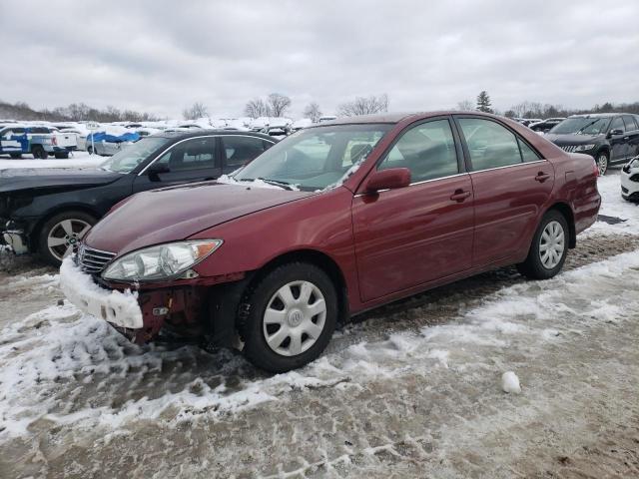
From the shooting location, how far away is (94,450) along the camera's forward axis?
7.72 ft

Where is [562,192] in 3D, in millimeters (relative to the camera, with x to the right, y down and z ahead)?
(2293, -447, 4551)

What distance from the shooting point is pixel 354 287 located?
3188 millimetres

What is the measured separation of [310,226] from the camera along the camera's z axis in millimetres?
2939

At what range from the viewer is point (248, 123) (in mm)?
49969

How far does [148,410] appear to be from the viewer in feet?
8.68

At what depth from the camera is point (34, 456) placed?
2316 mm

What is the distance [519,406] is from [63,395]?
2.59 m

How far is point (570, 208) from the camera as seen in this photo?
4664mm

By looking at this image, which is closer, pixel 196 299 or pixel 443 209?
pixel 196 299

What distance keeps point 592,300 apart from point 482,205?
4.22ft

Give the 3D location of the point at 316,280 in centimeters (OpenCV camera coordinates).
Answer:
(-2, 26, 297)

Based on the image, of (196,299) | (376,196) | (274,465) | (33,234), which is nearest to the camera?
(274,465)

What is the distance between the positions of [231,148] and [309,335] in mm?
4032

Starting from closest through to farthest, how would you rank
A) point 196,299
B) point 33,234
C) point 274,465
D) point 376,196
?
point 274,465 → point 196,299 → point 376,196 → point 33,234

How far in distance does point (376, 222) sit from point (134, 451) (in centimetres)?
193

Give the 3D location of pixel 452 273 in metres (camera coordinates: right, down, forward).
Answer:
(1.05, 0.27, 3.80)

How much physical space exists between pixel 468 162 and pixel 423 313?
1279mm

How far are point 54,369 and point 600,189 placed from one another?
410 inches

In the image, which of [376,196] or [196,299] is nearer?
[196,299]

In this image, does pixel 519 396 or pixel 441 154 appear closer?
pixel 519 396

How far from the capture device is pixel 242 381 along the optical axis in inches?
115

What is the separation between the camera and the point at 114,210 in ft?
12.2
